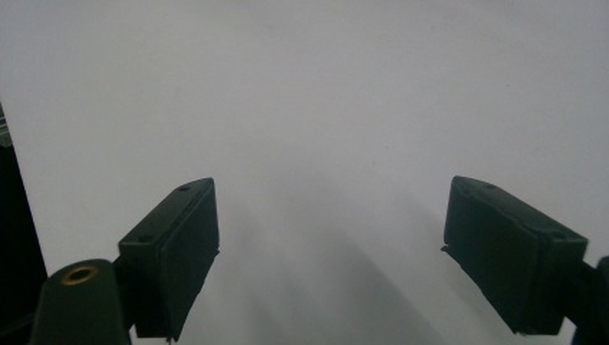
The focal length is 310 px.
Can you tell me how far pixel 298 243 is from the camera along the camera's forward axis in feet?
0.424

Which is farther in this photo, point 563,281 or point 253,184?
point 253,184

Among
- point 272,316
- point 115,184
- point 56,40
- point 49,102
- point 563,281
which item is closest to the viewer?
point 563,281

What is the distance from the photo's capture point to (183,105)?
0.174 metres

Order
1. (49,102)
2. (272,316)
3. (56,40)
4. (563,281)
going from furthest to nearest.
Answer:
(56,40)
(49,102)
(272,316)
(563,281)

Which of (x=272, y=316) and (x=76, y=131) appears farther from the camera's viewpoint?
(x=76, y=131)

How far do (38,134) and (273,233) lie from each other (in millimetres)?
135

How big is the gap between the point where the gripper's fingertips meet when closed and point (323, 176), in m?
0.038

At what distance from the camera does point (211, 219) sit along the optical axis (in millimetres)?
89

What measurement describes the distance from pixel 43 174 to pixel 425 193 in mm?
179

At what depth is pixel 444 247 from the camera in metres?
0.130

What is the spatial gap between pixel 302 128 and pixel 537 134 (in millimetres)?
130

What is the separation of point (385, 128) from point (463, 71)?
8.1 centimetres

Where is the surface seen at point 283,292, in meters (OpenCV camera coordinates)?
(-0.008, 0.045, 0.118)

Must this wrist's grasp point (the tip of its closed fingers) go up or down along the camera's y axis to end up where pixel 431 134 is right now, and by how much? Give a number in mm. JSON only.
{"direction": "up", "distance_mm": 27}

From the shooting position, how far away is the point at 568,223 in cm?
13.9

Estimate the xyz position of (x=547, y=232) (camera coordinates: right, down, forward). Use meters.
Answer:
(0.049, 0.012, 0.063)

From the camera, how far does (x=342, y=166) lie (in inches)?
6.04

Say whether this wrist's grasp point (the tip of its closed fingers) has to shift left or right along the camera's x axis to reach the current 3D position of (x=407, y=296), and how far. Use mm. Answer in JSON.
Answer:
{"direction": "right", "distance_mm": 30}

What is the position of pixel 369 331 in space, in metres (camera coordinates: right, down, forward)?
(0.023, 0.057, 0.111)

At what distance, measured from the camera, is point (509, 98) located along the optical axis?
0.188 metres

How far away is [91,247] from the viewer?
0.412 ft

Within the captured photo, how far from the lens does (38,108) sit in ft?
0.559

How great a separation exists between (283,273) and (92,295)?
7.6 centimetres

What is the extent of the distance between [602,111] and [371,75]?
0.137 m

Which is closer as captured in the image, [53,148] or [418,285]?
[418,285]

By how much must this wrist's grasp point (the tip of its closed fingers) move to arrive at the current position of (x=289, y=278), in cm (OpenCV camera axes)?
(-1.4, 3.4, 0.8)
